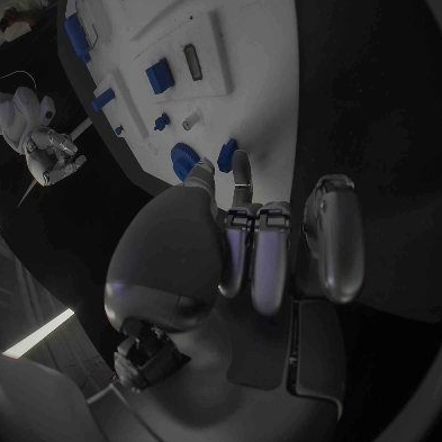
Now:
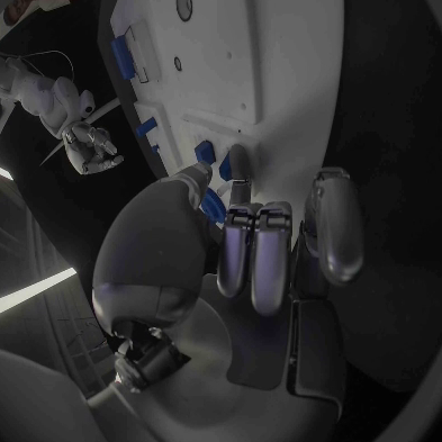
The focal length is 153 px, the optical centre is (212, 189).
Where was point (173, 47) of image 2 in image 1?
out of view
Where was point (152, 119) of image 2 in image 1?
[109, 91]
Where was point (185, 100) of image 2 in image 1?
[132, 29]
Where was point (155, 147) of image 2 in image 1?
[119, 130]
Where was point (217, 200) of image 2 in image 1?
[190, 152]
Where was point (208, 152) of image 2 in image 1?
[162, 68]
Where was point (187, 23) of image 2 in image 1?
out of view
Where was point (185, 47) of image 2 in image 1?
out of view
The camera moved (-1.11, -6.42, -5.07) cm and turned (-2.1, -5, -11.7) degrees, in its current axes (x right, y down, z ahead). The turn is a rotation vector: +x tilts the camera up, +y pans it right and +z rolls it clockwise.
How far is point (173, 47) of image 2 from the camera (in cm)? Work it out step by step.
Match in image 1: out of view, so can't triangulate
Depth by eye ≈ 12.3 cm
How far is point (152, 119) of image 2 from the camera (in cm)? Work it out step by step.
Match in image 1: (109, 91)
Lens distortion: too large to triangulate
Depth by eye ≈ 25.2 cm
